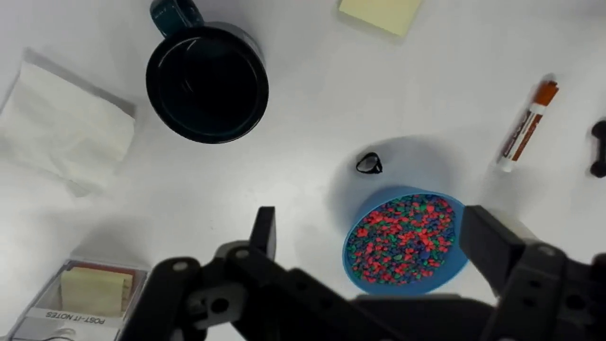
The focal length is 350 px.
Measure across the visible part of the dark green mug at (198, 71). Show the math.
True size: about 10.2 cm
Endpoints: (146, 68), (266, 76)
Apparent size = sqrt((266 - 146)^2 + (76 - 68)^2) = 120 px
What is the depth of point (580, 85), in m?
0.433
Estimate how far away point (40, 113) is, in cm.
39.6
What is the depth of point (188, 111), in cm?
33.2
